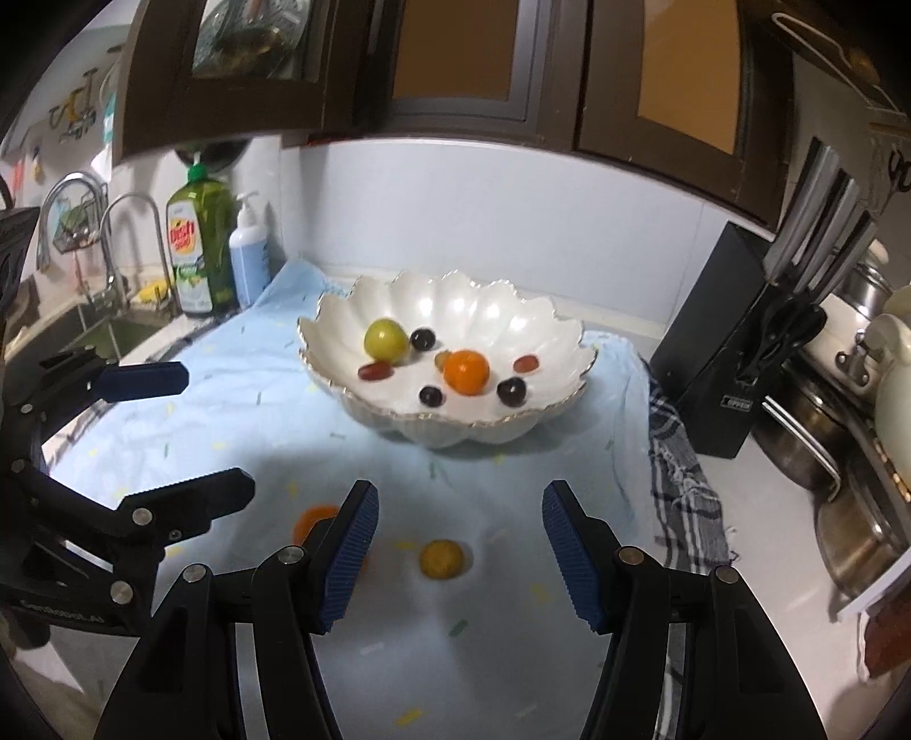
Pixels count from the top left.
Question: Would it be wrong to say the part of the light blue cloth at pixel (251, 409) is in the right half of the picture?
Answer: Yes.

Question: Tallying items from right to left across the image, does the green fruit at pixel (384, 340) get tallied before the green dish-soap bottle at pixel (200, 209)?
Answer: Yes.

